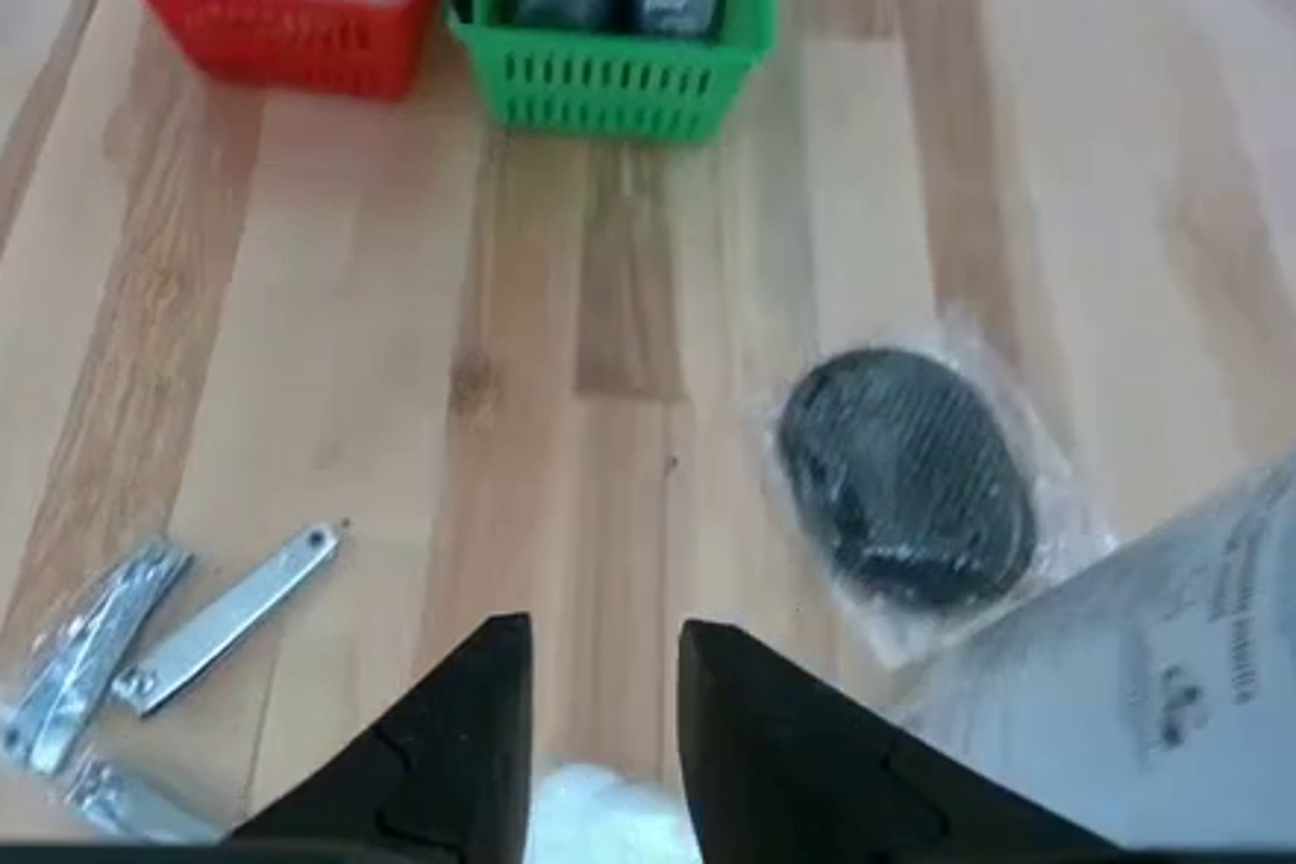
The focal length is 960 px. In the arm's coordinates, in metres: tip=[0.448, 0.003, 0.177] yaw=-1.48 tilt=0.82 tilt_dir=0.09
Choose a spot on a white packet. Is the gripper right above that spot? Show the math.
White packet: pixel (600, 853)
Spot straight below the gripper: (557, 827)
Offset right in the picture ≈ 0.011 m
Offset up in the picture ≈ -0.007 m
Picture right, in the arm's axes = (cos(yaw), sin(yaw)) = (cos(-1.48), sin(-1.48)) = (0.091, -0.996)
Picture up, in the arm's axes = (-sin(yaw), cos(yaw)) = (0.996, 0.091)
Move = offset right * picture right + offset up * picture up = 0.011 * (0.091, -0.996) + (-0.007) * (0.996, 0.091) = (-0.006, -0.012) m
New position = tip + move = (0.448, 0.003) + (-0.006, -0.012) = (0.442, -0.009) m
Length of the move = sqrt((-0.006)^2 + (-0.012)^2) = 0.013 m
Lined up (within 0.02 m)? 0.013 < 0.02, so yes
